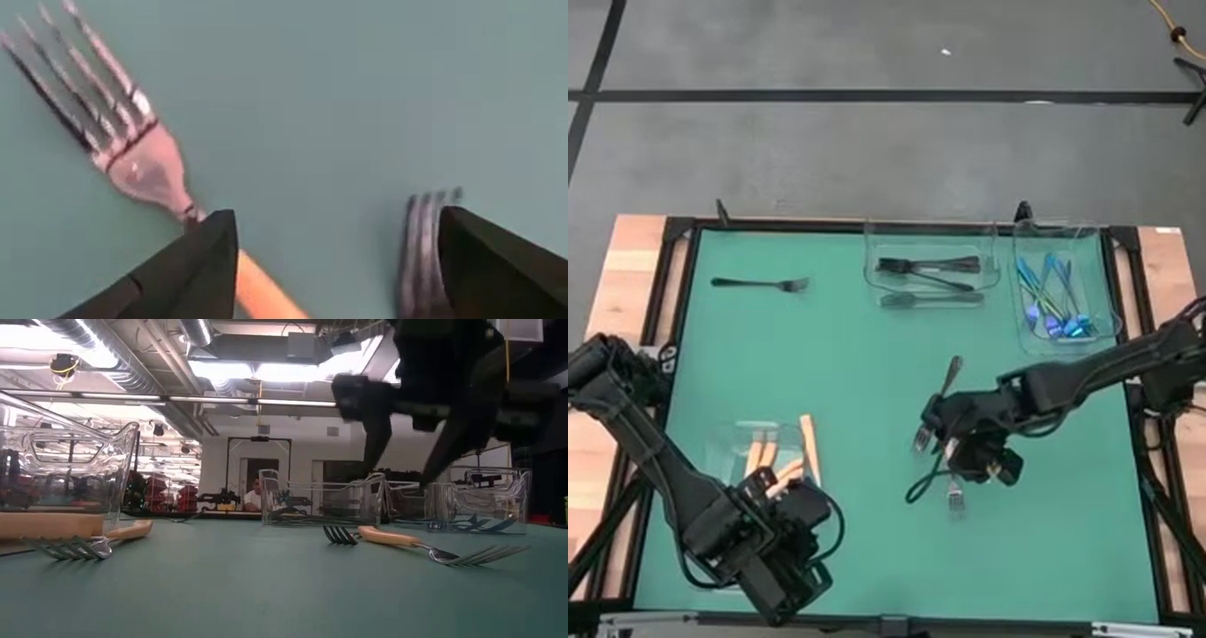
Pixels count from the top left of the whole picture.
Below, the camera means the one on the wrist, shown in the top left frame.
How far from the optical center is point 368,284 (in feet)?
0.588

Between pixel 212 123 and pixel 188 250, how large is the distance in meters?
0.091

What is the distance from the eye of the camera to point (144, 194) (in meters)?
0.163

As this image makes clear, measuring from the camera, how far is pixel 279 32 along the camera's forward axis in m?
0.183

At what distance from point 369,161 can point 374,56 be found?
0.041 m

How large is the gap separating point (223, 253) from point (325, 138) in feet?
0.315

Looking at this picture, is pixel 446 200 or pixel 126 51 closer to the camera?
pixel 126 51

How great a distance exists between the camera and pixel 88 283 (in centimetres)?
15.6

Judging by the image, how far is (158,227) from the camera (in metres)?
0.163

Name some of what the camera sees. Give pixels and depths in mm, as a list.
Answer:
- dark fork (422, 283): 182 mm
- orange-handled fork (123, 130): 164 mm

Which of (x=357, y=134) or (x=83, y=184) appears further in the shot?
(x=357, y=134)

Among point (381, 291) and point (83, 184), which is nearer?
point (83, 184)

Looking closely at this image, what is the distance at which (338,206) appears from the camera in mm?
180

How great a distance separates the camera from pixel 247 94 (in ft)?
0.580

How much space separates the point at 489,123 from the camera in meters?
0.201

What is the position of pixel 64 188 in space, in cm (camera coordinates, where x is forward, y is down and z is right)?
(15.7, 0.9, -6.9)

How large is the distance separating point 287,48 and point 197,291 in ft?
0.398

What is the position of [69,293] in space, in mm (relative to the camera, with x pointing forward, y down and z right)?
(154, 41, -66)
